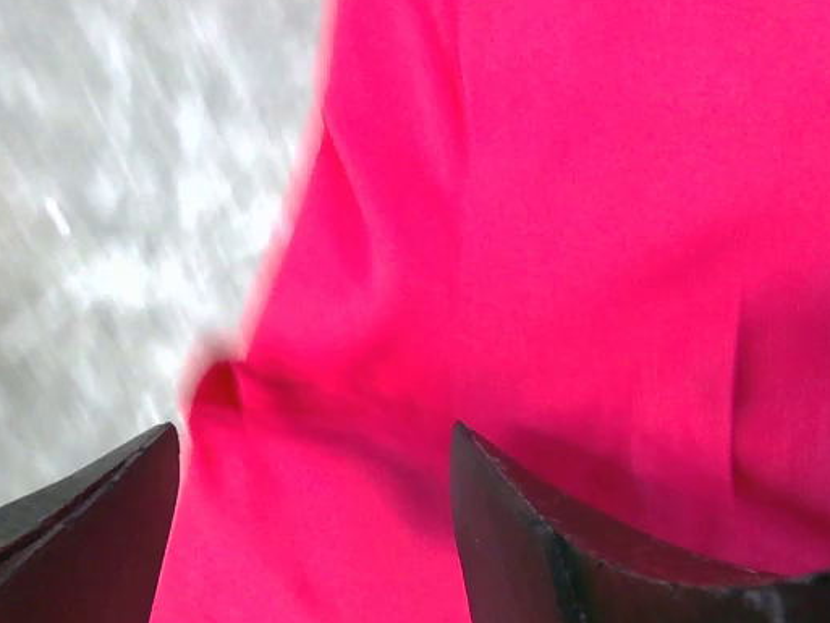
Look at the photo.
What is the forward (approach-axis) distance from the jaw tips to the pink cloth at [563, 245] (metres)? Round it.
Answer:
Estimated 0.04 m.
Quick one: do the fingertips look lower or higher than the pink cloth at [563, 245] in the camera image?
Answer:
The fingertips are lower in the camera image.
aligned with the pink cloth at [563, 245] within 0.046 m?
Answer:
no
